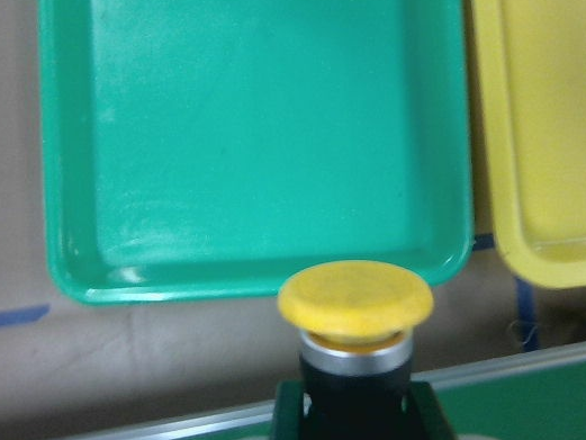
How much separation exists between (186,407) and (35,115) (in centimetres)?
21.2

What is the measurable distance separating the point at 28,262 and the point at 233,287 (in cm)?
14.0

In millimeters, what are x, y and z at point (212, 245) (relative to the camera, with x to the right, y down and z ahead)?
(-51, 16, 334)

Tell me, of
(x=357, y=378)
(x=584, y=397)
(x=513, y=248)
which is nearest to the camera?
(x=357, y=378)

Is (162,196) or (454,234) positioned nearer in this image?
(454,234)

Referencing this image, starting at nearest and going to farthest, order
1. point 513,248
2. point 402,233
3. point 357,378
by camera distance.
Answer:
1. point 357,378
2. point 513,248
3. point 402,233

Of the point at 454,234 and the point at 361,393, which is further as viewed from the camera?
the point at 454,234

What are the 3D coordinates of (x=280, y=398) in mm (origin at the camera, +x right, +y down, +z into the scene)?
(-3, 51, 147)

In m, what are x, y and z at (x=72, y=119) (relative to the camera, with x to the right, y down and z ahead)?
(-0.135, -0.061, 0.326)

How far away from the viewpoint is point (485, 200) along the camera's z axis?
31.6 cm

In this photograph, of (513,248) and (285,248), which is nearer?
(513,248)

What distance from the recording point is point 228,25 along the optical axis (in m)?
0.34

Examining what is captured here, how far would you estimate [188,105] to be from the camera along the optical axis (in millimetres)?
337

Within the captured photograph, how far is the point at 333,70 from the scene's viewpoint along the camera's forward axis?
331 millimetres

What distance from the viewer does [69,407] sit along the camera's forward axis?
0.34m

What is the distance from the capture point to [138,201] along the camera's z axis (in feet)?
1.11

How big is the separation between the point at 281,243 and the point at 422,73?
0.14 metres

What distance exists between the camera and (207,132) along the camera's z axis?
1.102 feet

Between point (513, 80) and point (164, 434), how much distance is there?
0.29 metres

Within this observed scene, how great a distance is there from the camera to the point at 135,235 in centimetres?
33.7

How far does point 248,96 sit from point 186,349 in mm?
167

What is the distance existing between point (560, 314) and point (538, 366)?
0.264 feet

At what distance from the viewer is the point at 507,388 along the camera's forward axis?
0.26 metres
